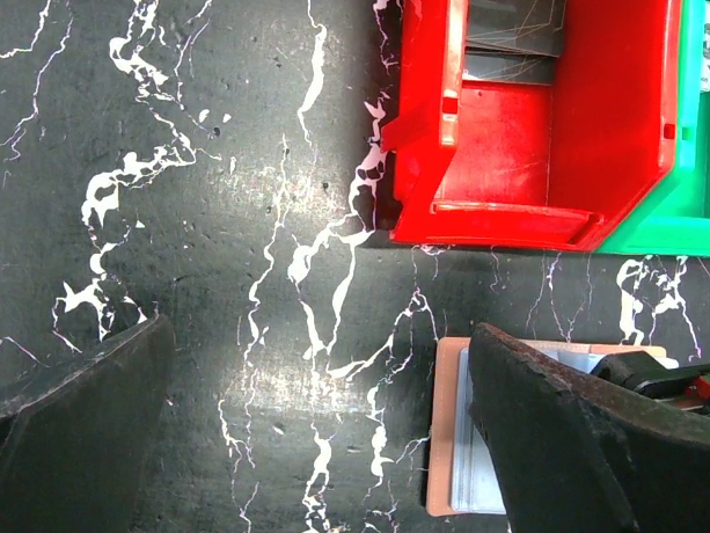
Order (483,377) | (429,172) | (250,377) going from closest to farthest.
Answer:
(483,377), (429,172), (250,377)

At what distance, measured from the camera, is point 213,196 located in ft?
0.84

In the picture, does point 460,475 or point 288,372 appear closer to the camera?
point 288,372

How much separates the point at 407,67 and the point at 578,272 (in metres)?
0.17

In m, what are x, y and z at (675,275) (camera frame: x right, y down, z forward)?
(0.214, 0.006, 0.345)

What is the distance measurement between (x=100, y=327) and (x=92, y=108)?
0.357ft

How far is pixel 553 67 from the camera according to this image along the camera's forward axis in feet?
0.99

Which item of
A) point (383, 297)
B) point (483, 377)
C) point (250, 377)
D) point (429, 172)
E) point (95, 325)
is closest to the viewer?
point (483, 377)

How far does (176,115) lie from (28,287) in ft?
0.37

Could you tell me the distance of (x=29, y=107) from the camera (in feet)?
0.76

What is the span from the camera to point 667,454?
0.07 metres

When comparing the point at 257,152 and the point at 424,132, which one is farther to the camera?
the point at 257,152

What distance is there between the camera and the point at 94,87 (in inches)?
9.42

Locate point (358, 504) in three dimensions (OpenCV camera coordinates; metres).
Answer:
(0.002, 0.137, 0.286)

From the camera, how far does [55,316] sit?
0.779ft

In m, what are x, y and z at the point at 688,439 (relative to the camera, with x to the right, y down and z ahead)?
(0.043, 0.022, 0.066)

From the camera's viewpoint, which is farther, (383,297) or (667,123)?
(383,297)

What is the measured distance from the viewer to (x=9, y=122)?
0.23 m

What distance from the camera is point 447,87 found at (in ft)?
0.68

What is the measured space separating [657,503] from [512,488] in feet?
0.17

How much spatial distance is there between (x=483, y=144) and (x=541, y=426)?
22.6 cm

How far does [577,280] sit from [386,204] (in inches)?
5.33

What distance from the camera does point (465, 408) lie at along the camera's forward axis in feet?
0.97
